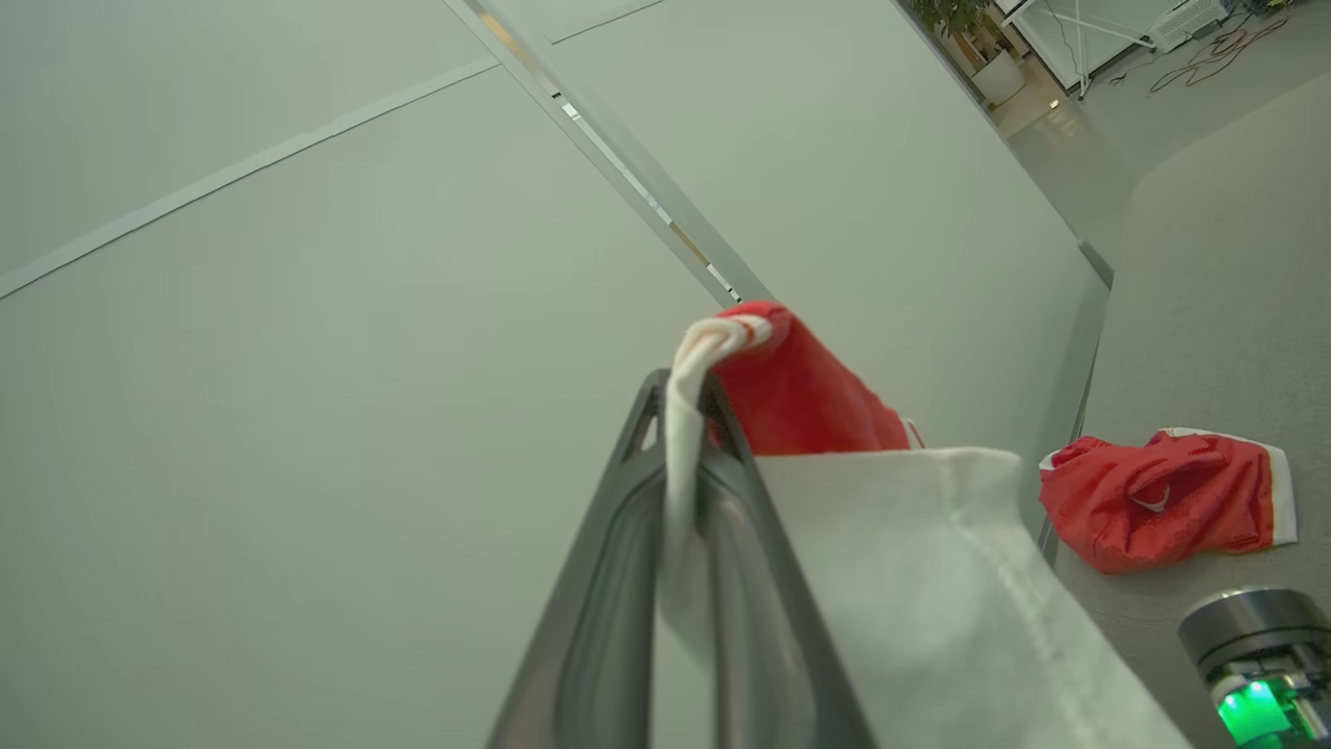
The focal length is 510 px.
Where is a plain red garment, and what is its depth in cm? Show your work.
Location: (1176, 497)
Edges: (1160, 432), (1172, 563)
Apparent size = √((1172 - 1160)² + (563 - 432)²) = 132 px
Real size ≈ 11.6 cm
Distance from the camera = focal length × real size / apparent size = 510 × 11.6 / 132 = 44.8 cm
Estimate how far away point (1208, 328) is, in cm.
59.9
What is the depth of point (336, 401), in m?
0.473
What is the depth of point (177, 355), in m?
0.425
